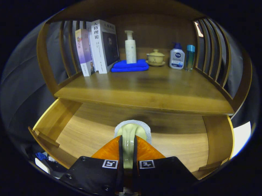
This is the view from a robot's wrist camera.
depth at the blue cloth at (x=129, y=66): 31 cm
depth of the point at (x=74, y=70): 31 cm
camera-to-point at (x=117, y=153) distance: 8 cm
